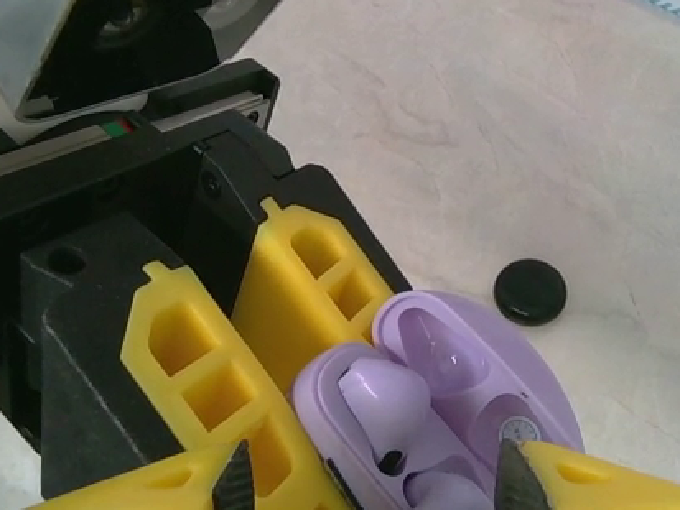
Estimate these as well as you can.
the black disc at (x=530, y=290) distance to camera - 43.8 cm
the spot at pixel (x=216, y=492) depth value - 7.6 cm
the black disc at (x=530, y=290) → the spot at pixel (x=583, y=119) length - 18.3 cm
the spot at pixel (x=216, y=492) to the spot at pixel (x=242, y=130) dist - 8.1 cm
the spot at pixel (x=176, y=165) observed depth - 12.7 cm
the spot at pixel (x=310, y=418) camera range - 11.0 cm
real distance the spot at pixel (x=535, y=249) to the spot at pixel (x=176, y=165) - 39.0 cm
